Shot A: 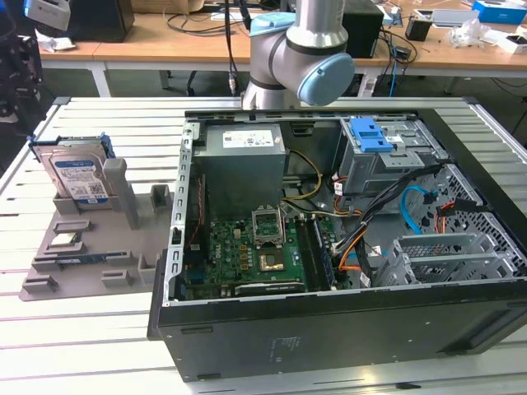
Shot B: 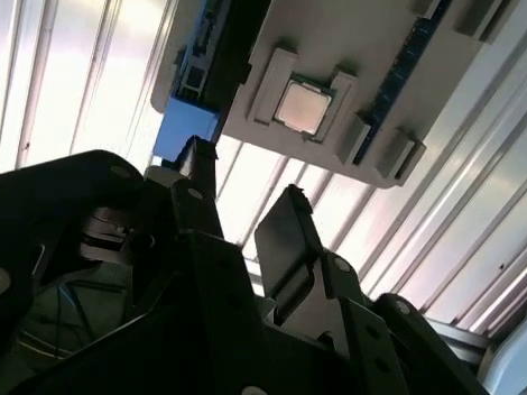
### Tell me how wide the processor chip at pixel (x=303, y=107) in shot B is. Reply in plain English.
Close to 1.3 in.

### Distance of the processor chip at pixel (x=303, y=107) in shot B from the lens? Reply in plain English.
The depth is 12.7 in.

